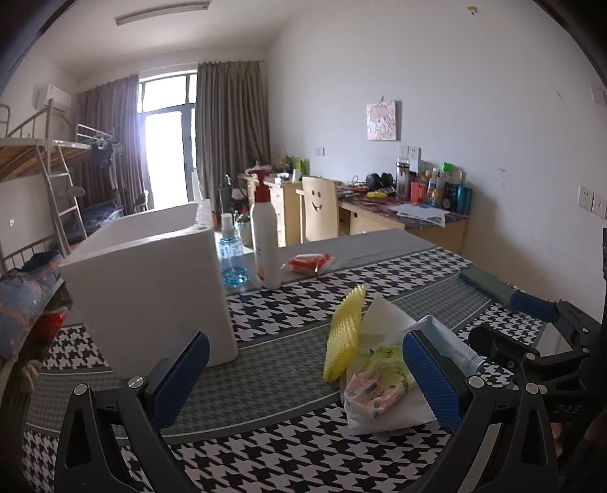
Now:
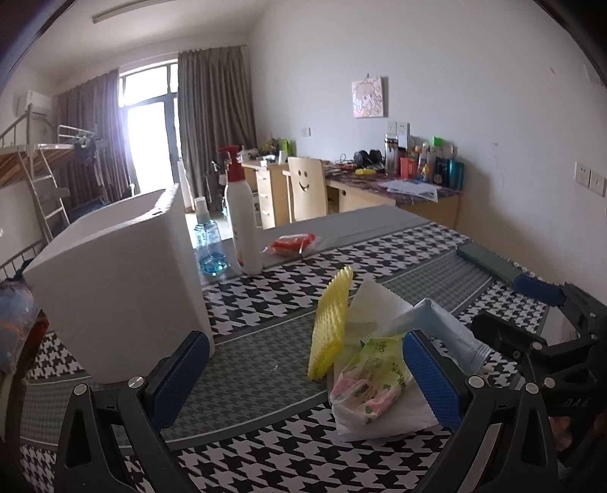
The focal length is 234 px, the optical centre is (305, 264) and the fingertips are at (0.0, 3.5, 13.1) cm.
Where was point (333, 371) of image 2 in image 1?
[345, 374]
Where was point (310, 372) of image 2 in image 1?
[326, 375]
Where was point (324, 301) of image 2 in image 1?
[339, 314]
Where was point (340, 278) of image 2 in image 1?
[354, 295]
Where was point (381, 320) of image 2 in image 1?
[388, 333]
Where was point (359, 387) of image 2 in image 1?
[370, 385]
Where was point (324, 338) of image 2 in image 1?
[341, 344]
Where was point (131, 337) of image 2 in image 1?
[162, 338]
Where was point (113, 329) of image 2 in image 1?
[146, 329]
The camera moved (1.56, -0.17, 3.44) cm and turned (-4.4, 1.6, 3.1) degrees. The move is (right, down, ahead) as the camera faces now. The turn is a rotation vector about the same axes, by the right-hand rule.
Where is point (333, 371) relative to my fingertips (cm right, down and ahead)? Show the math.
Match in image 1: (345, 374)
Lens distortion: too large to triangulate
Estimated depth ≈ 19.0 cm
Right of the camera ≈ 2.5 cm
Down from the camera ≈ 9.4 cm
Offset = (right, down, depth) - fingertips = (2.5, 9.4, 19.0) - (0.0, 3.5, 13.1) = (2.5, 5.9, 5.9) cm
If I closed now, would that point be between the fingertips? no
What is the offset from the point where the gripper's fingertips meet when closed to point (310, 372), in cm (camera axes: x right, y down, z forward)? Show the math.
Match in image 1: (326, 375)
Lens distortion: too large to triangulate
Estimated depth ≈ 19.4 cm
Right of the camera ≈ 0.5 cm
Down from the camera ≈ 9.8 cm
Offset = (right, down, depth) - fingertips = (0.5, 9.8, 19.4) - (0.0, 3.5, 13.1) = (0.5, 6.3, 6.3) cm
If I closed now, would that point be between the fingertips? no
